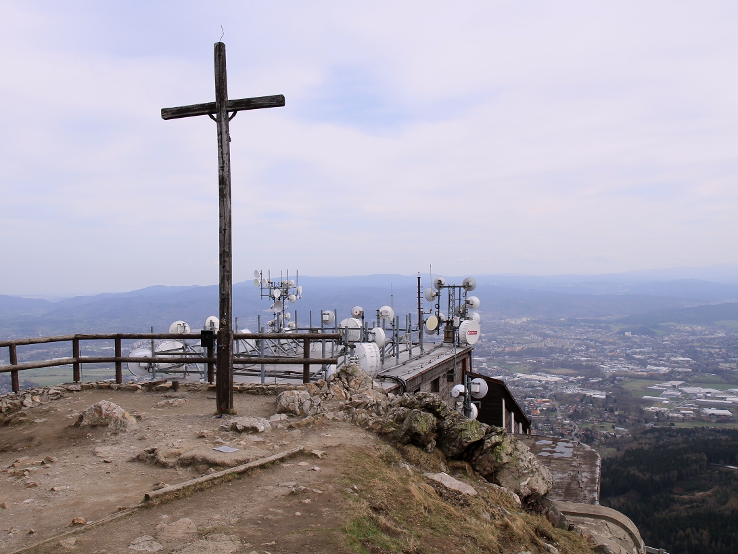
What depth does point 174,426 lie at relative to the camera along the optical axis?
8.72 meters

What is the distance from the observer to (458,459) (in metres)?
8.11

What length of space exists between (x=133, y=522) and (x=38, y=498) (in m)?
1.67

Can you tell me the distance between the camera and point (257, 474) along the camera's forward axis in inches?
247

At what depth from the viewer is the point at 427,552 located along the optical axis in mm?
4918

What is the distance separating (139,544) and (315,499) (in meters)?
1.75

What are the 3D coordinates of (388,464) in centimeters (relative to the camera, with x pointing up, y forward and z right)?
(-257, 715, 27)

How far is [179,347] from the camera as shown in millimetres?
17841

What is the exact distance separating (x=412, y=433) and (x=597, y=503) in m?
6.58

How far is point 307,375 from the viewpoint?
11.3 meters

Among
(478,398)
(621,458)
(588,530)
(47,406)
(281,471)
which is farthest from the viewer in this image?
(621,458)

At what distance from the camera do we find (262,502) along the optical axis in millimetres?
5445

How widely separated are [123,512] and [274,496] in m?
1.49

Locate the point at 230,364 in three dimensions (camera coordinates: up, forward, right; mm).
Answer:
(-1607, 9568, -2557)

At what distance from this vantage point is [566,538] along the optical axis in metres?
6.99

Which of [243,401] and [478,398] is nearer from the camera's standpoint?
[243,401]

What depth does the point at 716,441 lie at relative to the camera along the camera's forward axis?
55.5 meters

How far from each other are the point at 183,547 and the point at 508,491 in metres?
4.76

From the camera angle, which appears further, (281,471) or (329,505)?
(281,471)

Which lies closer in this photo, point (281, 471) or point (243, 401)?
point (281, 471)

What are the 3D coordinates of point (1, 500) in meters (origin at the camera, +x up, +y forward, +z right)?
(-2.48, 5.74, -4.09)

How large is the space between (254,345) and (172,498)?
2048 centimetres

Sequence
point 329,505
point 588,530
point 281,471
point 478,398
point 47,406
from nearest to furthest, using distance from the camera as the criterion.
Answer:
1. point 329,505
2. point 281,471
3. point 588,530
4. point 47,406
5. point 478,398
